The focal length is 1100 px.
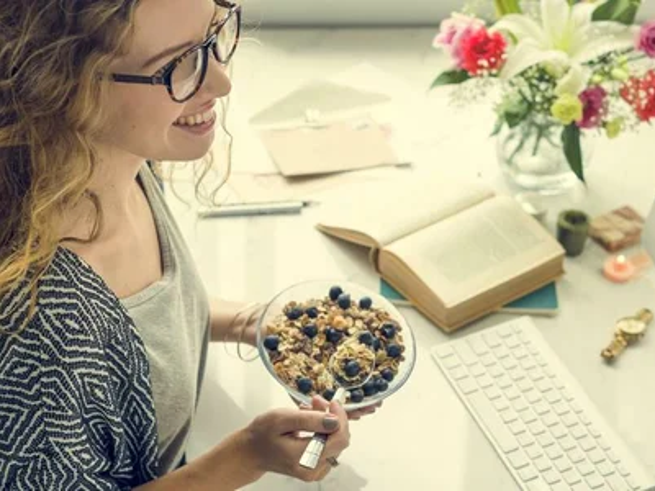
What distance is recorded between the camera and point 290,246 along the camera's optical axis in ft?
5.34

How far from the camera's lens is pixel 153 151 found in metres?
1.16

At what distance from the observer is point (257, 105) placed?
1.91m

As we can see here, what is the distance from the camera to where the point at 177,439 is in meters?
1.32

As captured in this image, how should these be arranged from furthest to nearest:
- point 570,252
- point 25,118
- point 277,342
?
point 570,252
point 277,342
point 25,118

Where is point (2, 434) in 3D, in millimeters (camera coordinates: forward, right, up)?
(1084, -314, -183)

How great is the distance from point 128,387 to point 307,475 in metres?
0.22

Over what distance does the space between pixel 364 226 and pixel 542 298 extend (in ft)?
0.90

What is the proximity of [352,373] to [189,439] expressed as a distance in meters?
0.23

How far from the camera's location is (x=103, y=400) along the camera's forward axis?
1127 mm

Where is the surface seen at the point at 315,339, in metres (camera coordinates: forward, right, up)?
(1.31, -0.01, -0.11)

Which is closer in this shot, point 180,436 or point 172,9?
point 172,9

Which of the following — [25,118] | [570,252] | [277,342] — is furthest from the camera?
[570,252]

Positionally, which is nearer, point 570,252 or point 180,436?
point 180,436

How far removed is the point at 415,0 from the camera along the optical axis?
6.86 feet

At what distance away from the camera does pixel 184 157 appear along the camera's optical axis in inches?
47.5

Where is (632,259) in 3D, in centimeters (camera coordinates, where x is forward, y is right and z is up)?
(159, 45, -2)

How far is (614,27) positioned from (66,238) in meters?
0.90

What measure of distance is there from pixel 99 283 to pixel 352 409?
1.04 feet

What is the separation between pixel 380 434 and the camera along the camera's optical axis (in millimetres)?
1343

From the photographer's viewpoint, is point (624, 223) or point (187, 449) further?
point (624, 223)

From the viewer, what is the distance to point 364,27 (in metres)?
2.12

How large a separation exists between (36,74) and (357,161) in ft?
2.63
